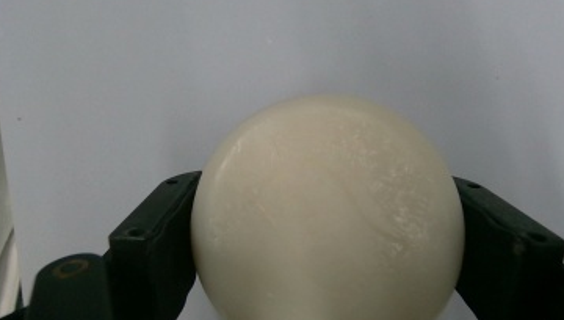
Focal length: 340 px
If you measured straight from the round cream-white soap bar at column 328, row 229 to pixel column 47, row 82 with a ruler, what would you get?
0.107 meters
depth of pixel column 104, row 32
0.116 meters
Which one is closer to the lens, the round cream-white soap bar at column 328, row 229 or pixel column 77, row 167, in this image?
the round cream-white soap bar at column 328, row 229
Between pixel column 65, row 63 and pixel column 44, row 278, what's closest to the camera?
pixel column 44, row 278
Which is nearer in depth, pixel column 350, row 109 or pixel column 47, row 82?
pixel column 350, row 109
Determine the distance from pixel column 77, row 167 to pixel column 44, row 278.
0.060 meters
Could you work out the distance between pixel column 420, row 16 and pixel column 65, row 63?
0.122 meters
